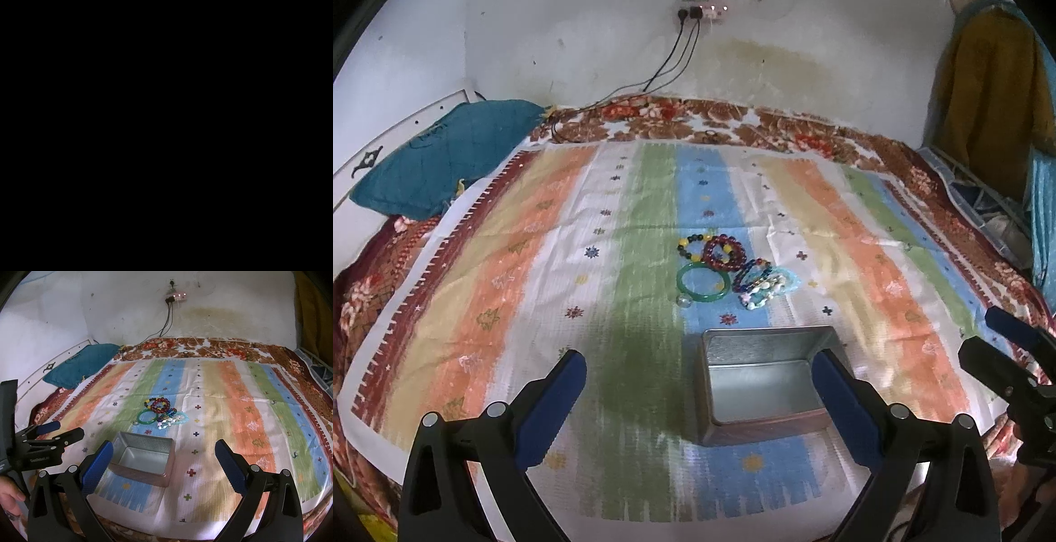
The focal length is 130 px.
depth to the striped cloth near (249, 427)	33.2 cm.
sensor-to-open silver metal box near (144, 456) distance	31.5 cm.
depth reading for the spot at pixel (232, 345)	80.2 cm.
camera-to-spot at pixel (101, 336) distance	108.9 cm.
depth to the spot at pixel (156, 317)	88.5 cm.
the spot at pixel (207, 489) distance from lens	22.2 cm.
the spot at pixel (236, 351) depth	75.9 cm.
